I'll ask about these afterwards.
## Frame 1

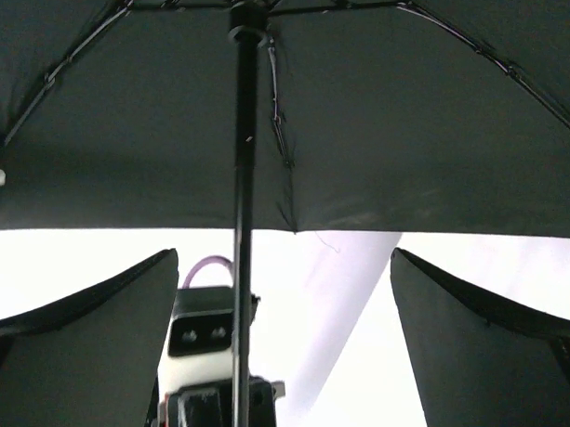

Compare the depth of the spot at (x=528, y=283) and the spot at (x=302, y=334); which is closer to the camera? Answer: the spot at (x=528, y=283)
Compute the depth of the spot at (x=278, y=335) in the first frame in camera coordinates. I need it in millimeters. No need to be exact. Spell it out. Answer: seven hundred twenty-three millimetres
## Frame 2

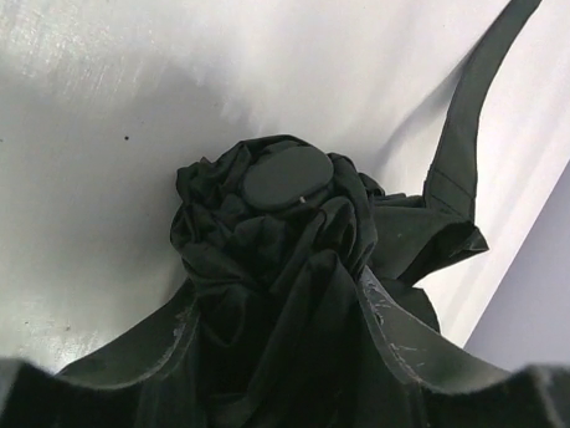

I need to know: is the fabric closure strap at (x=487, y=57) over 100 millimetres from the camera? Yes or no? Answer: yes
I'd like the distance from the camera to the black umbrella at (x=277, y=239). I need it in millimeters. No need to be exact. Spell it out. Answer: one hundred twenty-one millimetres
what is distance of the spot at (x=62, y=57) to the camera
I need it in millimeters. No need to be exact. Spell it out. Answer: ninety-three millimetres
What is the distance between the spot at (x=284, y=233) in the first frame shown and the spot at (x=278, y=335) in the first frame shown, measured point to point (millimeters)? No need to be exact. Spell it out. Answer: two hundred four millimetres
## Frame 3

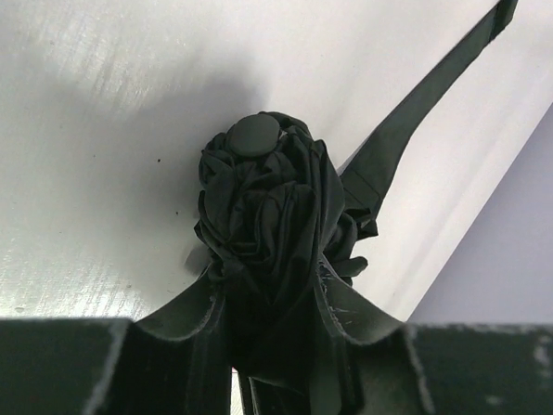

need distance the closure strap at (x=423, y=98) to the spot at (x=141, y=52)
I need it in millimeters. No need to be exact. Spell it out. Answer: one hundred eighty-nine millimetres
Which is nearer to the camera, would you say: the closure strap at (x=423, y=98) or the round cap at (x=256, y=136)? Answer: the round cap
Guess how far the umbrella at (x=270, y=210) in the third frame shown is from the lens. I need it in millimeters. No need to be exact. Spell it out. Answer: one hundred three millimetres
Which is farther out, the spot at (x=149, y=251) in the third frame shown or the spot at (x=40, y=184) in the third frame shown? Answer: the spot at (x=149, y=251) in the third frame shown
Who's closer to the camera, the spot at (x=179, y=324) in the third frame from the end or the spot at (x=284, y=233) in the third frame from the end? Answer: the spot at (x=179, y=324) in the third frame from the end
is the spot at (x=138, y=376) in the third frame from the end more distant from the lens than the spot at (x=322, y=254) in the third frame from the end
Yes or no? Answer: no
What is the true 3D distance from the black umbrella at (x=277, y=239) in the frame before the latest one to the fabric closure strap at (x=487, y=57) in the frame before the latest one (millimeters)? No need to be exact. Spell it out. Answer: one hundred eighty-seven millimetres
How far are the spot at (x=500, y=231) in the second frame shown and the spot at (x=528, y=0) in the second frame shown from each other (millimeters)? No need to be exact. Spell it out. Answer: three hundred four millimetres
